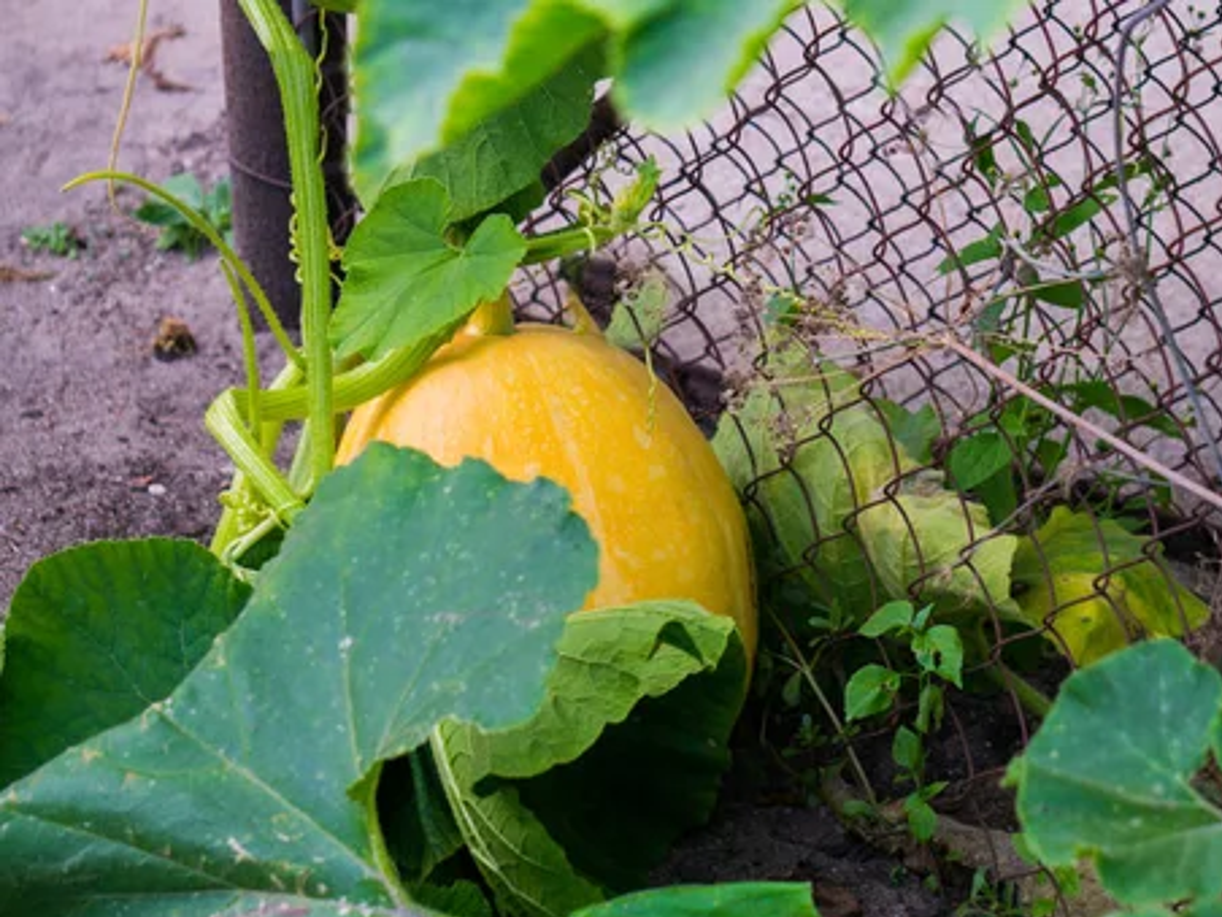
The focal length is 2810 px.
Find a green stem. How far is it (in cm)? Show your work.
Pixel: (212, 239)
Endpoints: (93, 171), (301, 355)
Size in the image = √((301 - 93)² + (355 - 171)²) = 278 px
Real size ≈ 17.8 cm
Distance = focal length × real size / size in the image = 2810 × 17.8 / 278 = 179.9 cm
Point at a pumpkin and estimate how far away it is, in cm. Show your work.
Pixel: (582, 450)
Endpoints: (436, 358), (750, 569)
Size in the image = √((750 - 436)² + (569 - 358)²) = 378 px
Real size ≈ 23.7 cm
Distance = focal length × real size / size in the image = 2810 × 23.7 / 378 = 176.2 cm
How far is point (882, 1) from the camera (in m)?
0.947
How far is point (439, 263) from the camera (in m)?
1.725
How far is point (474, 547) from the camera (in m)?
1.411
